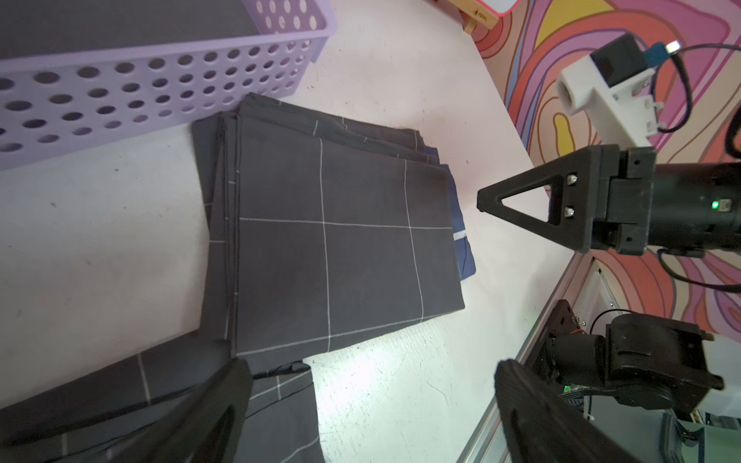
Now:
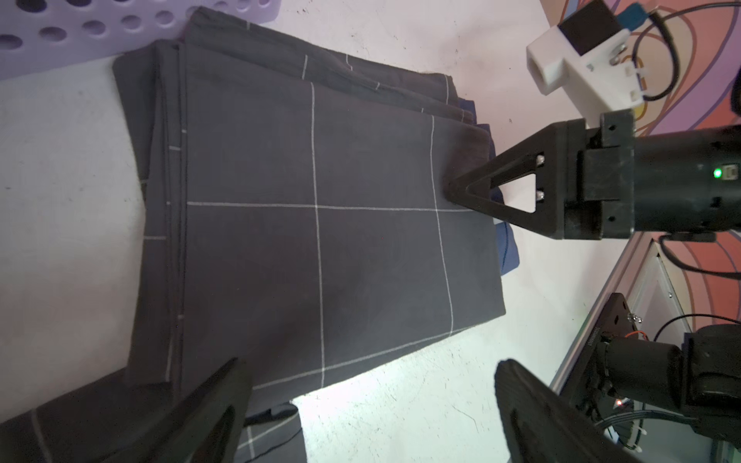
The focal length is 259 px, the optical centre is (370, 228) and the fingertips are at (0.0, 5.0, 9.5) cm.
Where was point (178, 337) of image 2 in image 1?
[234, 307]
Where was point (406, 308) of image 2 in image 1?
[388, 297]
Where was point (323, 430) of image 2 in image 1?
[327, 391]
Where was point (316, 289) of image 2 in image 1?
[324, 279]
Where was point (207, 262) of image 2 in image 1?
[252, 258]
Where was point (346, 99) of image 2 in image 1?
[343, 149]
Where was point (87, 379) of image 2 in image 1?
[173, 336]
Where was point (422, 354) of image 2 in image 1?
[400, 338]
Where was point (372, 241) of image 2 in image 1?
[363, 248]
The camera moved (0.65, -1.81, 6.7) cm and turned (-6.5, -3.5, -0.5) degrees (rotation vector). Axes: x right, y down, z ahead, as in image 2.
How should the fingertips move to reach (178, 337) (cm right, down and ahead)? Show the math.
Same point in image 1: (234, 307)
Lens distortion: small
Without the rotation = (234, 307) rotated by (6.5, 3.5, 0.5) degrees = (256, 273)
Disparity in x = 256 - 178 = 78 px
Pixels from centre = 256 - 370 = -114 px
Depth = (focal length * move right - pixels from centre * move ahead) / disparity = (259 * 0.65 - (-114) * 6.7) / 78 = (168.35 - (-763.8)) / 78 = 932.15 / 78 = 12.0 cm
Right of the camera ~ -8.9 cm
Down from the camera ~ 4.7 cm
From the fingertips = (right, down, depth) - fingertips = (-8.9, 4.7, 12.0) - (0.0, 5.0, 9.5) = (-8.9, -0.3, 2.5) cm
Between the fingers? no
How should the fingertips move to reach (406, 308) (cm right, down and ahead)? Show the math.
Same point in image 1: (388, 297)
Lens distortion: small
Without the rotation = (388, 297) rotated by (6.5, 3.5, 0.5) degrees = (403, 267)
Disparity in y = 267 - 308 = -41 px
Pixels from centre = 267 - 228 = 39 px
Depth = (focal length * move down - pixels from centre * move ahead) / disparity = (259 * (-1.81) - 39 * 6.7) / (-41) = (-468.79 - 261.3) / (-41) = -730.09 / (-41) = 17.8 cm
Right of the camera ~ 2.5 cm
Down from the camera ~ 5.2 cm
From the fingertips = (right, down, depth) - fingertips = (2.5, 5.2, 17.8) - (0.0, 5.0, 9.5) = (2.5, 0.2, 8.3) cm
Between the fingers? no
